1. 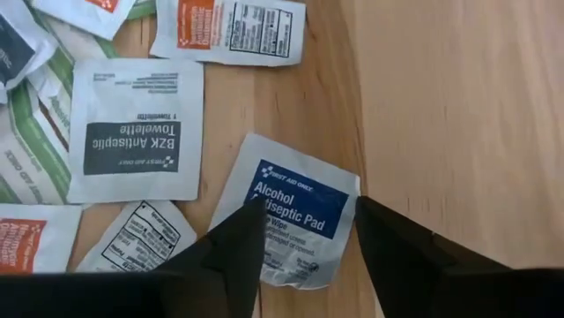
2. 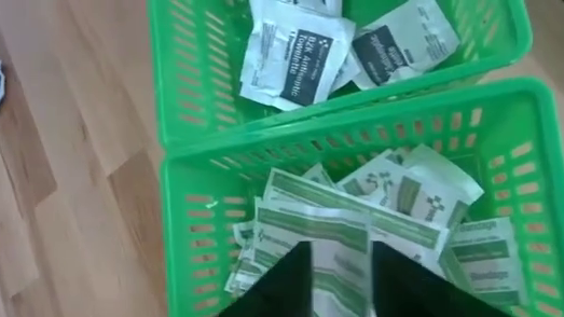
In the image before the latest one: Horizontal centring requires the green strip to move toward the right.
